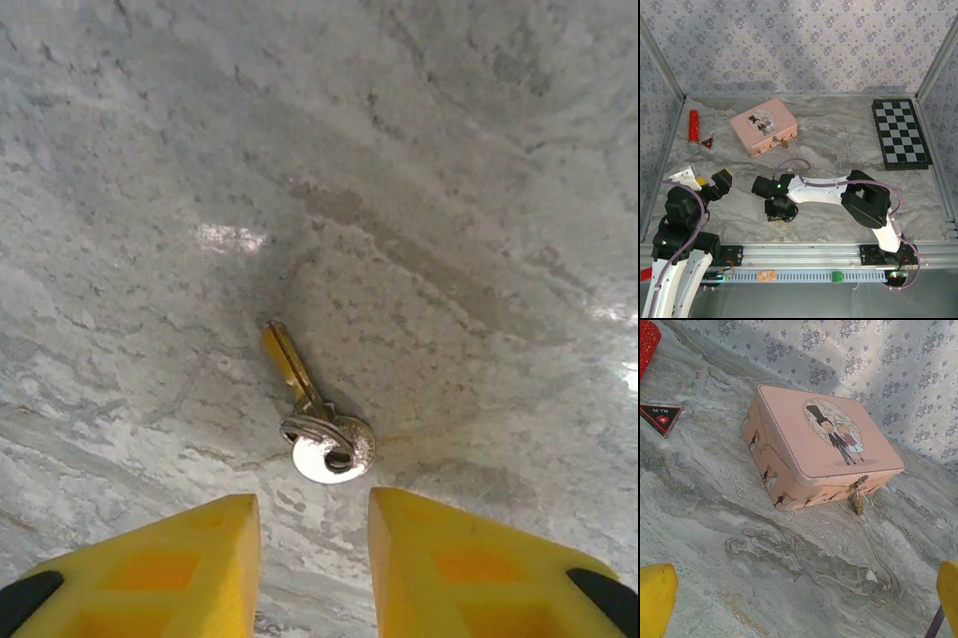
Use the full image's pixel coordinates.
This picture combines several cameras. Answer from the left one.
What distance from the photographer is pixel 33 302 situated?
9.8 cm

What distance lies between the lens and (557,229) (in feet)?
0.235

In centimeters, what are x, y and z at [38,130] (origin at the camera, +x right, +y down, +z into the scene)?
(-4.4, -3.0, 8.0)

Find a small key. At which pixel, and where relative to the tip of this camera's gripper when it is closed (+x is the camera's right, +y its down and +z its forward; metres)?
(322, 423), offset (0.001, -0.017, 0.000)

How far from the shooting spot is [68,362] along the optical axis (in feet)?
0.340

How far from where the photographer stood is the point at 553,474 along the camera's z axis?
0.304 ft

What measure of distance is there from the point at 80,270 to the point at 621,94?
3.39 inches

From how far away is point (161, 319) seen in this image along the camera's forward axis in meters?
0.093

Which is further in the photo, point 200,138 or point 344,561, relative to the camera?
point 344,561

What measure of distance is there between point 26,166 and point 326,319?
0.055 meters

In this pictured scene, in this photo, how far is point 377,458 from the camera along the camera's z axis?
0.099 metres

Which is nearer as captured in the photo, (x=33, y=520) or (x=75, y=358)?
(x=75, y=358)

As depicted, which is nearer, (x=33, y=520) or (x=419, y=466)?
(x=419, y=466)

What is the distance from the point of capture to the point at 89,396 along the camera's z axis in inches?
4.22

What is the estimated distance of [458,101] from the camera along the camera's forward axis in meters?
0.066

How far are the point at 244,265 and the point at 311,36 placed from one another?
0.035 metres

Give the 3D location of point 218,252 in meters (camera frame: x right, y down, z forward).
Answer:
(-0.016, -0.011, 0.084)

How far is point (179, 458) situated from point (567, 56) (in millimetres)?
99
